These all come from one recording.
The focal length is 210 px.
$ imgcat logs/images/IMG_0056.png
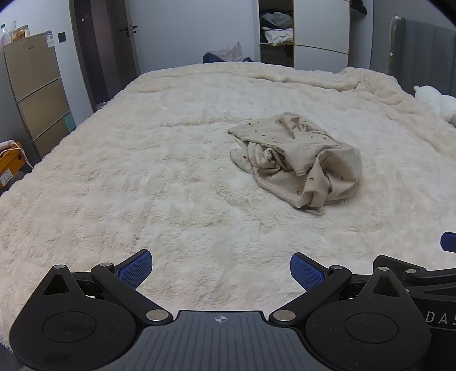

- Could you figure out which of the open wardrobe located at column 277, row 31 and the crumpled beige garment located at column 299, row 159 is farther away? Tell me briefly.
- Probably the open wardrobe.
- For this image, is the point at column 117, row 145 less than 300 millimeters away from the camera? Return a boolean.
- false
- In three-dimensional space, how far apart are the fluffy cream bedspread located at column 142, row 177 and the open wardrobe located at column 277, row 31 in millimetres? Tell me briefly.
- Estimated: 2298 millimeters.
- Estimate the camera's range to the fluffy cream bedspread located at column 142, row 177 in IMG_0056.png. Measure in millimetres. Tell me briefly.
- Its depth is about 453 millimeters.
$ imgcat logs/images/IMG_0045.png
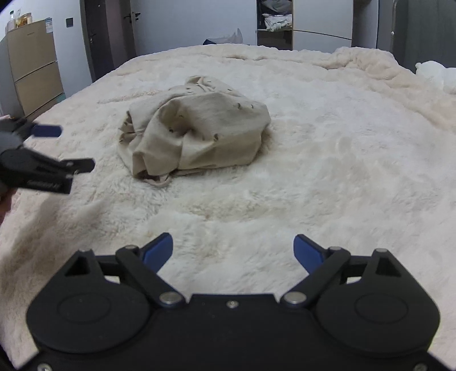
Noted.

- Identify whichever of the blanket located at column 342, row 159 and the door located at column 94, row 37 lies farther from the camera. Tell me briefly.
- The door, I'd say.
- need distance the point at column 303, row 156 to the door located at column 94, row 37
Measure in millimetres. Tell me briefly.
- Around 3243 millimeters, point to point.
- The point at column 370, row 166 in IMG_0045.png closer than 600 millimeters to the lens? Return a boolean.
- true
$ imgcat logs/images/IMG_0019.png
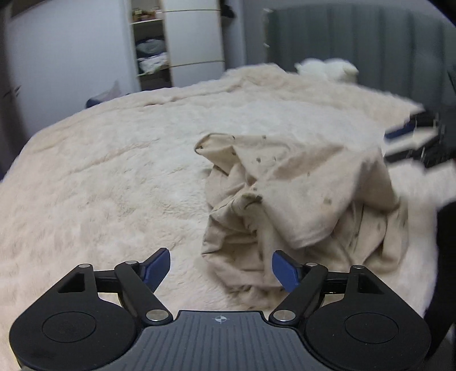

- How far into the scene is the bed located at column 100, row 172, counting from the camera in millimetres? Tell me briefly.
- Around 505 millimeters.
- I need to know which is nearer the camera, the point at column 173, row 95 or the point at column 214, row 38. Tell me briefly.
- I'd say the point at column 173, row 95.
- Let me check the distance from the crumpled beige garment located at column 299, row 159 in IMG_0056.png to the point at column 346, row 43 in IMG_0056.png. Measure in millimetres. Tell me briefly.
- Just about 2289 millimeters.
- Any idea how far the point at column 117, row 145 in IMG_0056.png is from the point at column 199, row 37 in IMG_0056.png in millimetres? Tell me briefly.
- approx 2349 millimeters
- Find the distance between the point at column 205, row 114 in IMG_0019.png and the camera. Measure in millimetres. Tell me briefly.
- Close to 823 millimeters.
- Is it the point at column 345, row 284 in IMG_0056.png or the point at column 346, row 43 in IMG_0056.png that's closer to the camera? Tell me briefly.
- Pretty sure it's the point at column 345, row 284 in IMG_0056.png.
